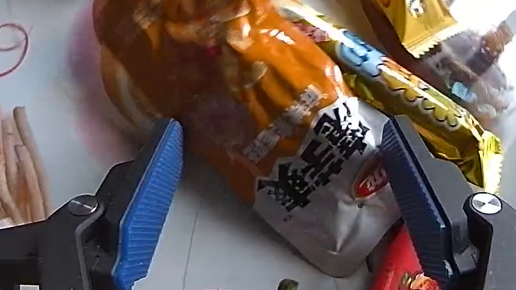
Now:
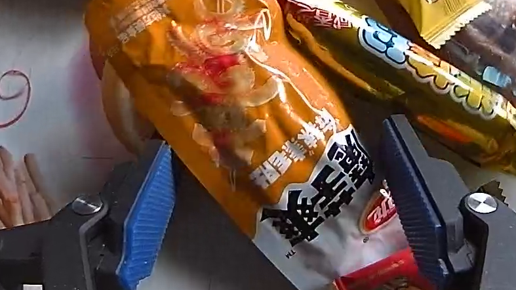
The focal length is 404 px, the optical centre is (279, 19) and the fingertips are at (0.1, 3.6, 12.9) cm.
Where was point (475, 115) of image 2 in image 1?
[440, 126]
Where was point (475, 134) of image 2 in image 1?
[440, 142]
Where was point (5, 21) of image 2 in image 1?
out of view
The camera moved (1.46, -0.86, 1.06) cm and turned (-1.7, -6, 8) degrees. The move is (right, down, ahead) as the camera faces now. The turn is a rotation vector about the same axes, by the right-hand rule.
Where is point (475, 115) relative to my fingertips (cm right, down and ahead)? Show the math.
Match in image 1: (440, 126)
Lens distortion: too large to triangulate
Estimated depth ≈ 11.3 cm
Right of the camera ≈ 6.1 cm
Down from the camera ≈ 3.0 cm
From the fingertips = (right, down, depth) − fingertips = (6.1, 3.0, 11.3) − (0.1, 3.6, 12.9) = (6.0, -0.6, -1.6) cm
Would closing now pinch that exact spot? no
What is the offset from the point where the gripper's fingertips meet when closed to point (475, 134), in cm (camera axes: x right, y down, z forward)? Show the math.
Match in image 1: (440, 142)
Lens distortion: too large to triangulate
Estimated depth ≈ 11.3 cm
Right of the camera ≈ 6.2 cm
Down from the camera ≈ 3.6 cm
From the fingertips = (right, down, depth) − fingertips = (6.2, 3.6, 11.3) − (0.1, 3.6, 12.9) = (6.1, 0.0, -1.6) cm
Would closing now pinch that exact spot? no
